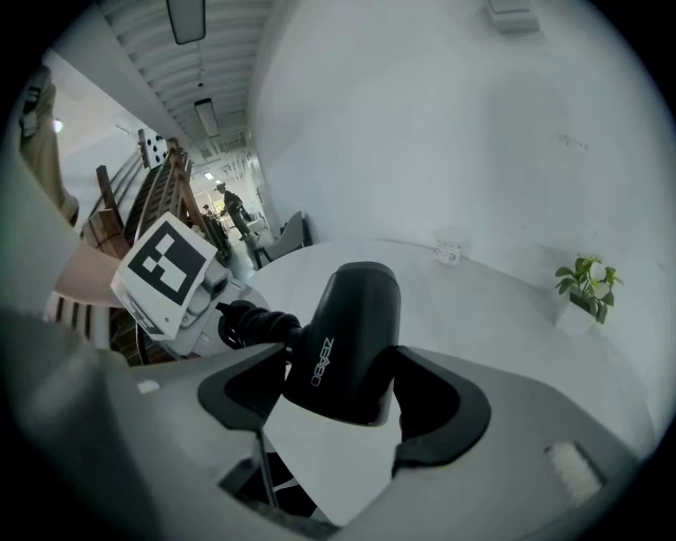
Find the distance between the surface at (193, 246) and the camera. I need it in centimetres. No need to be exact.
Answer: ~12 centimetres
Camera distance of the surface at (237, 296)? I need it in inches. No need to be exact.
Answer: ~7 inches
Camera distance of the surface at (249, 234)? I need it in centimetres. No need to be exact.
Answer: ~331 centimetres
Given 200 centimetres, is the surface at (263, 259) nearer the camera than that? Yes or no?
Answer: Yes
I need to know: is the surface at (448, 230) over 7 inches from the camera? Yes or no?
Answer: Yes
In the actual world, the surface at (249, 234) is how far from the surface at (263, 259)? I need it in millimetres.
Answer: ~2692 millimetres
